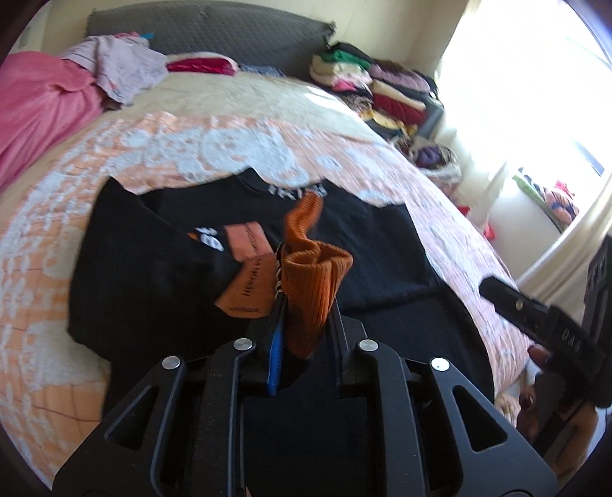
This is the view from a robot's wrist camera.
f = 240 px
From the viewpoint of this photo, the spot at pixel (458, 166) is 133.0 cm away.
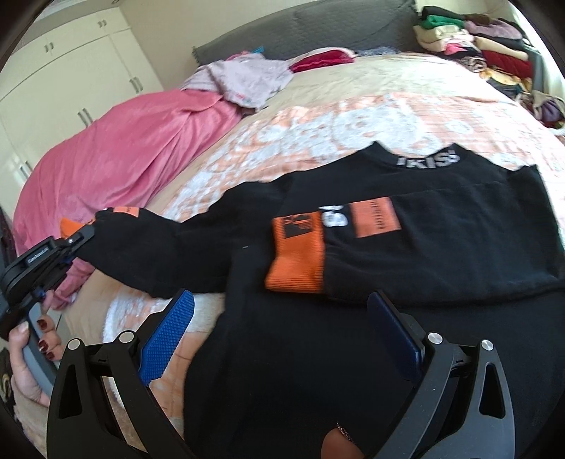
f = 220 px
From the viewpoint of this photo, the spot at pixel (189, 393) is 13.5 cm away.
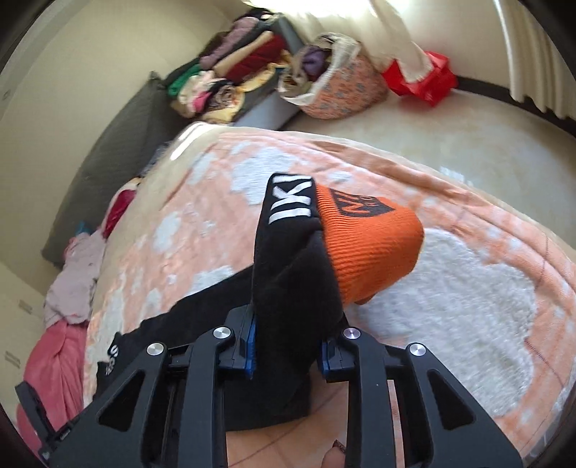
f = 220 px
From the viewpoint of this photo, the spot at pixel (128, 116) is 132.6 cm away.
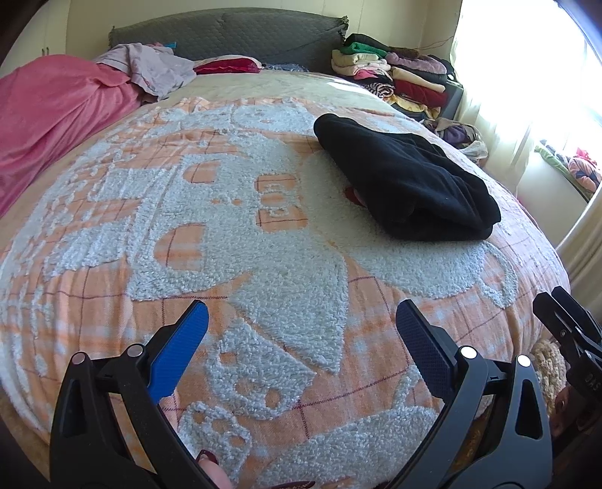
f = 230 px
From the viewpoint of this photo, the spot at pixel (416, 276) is 18.4 cm away.
